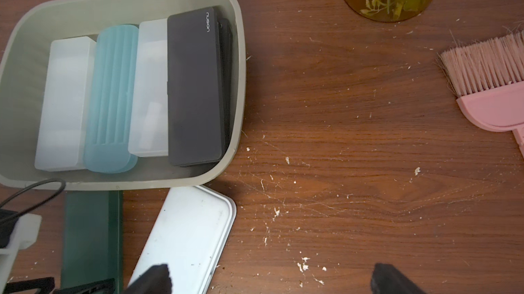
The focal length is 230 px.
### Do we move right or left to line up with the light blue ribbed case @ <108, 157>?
Left.

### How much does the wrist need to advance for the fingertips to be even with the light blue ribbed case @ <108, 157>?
About 222 millimeters, forward only.

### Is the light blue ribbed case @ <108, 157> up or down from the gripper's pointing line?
It's down in the gripper's frame.

